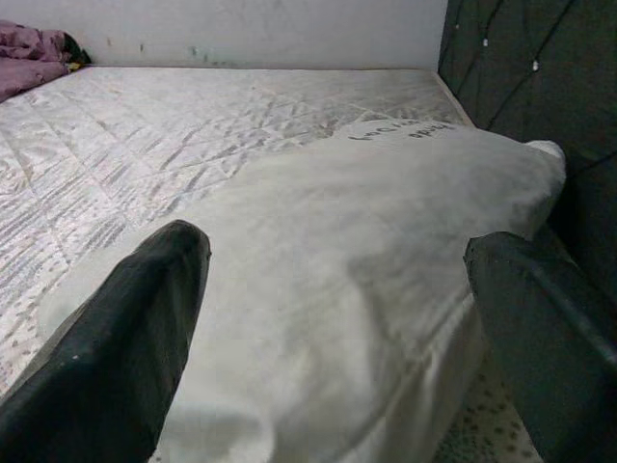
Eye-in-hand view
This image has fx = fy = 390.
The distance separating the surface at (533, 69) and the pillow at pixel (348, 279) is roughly 585 mm.
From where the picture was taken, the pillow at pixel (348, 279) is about 268 mm away.
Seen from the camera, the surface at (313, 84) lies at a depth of 1200 mm.
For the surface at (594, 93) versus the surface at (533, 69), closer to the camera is the surface at (594, 93).
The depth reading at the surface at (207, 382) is 218 mm.
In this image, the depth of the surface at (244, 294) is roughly 262 mm.
